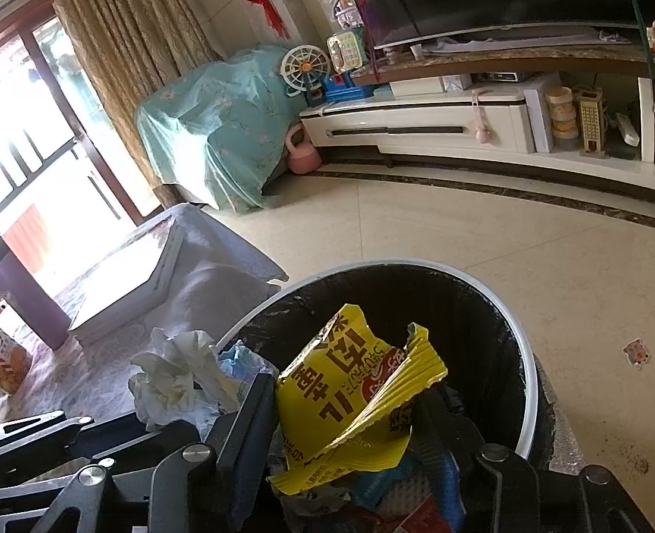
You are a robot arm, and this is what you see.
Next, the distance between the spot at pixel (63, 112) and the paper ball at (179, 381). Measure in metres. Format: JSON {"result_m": 2.55}
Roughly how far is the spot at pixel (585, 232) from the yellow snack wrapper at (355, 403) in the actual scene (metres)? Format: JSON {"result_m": 0.97}
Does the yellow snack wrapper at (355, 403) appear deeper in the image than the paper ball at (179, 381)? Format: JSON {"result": false}
